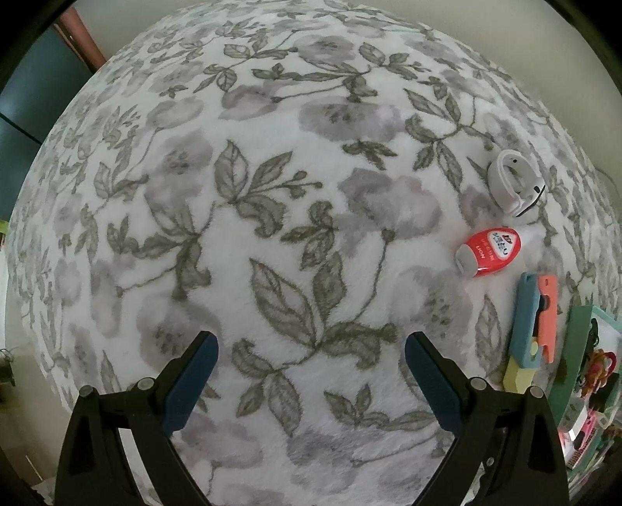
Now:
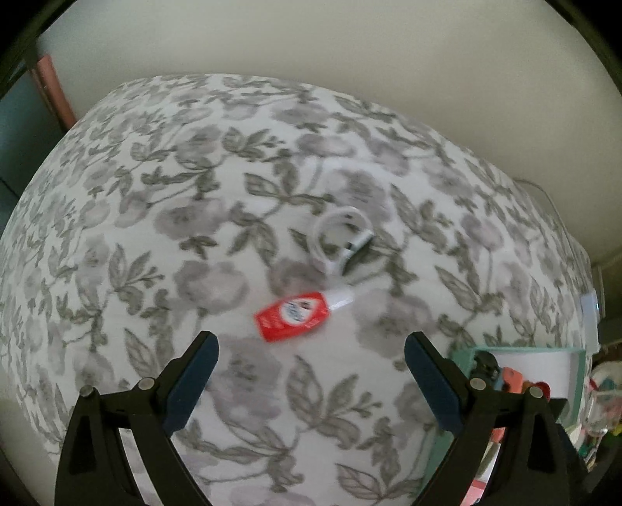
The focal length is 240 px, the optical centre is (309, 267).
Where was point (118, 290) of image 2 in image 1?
[236, 201]
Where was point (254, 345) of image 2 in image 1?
[451, 281]
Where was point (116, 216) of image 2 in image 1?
[218, 111]
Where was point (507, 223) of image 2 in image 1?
[595, 203]
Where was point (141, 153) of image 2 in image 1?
[241, 52]
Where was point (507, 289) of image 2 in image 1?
[597, 262]
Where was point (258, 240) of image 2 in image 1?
[443, 161]
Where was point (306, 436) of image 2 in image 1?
hidden
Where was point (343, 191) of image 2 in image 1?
[499, 135]
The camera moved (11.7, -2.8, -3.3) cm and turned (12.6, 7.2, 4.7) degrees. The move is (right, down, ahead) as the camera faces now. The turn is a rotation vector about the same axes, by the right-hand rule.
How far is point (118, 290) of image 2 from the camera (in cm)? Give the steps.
In image 1: (236, 201)
Lens distortion: too large to triangulate
Depth ~ 17.6 cm
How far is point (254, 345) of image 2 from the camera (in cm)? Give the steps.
In image 1: (451, 281)
Lens distortion: too large to triangulate
Depth ~ 17.3 cm
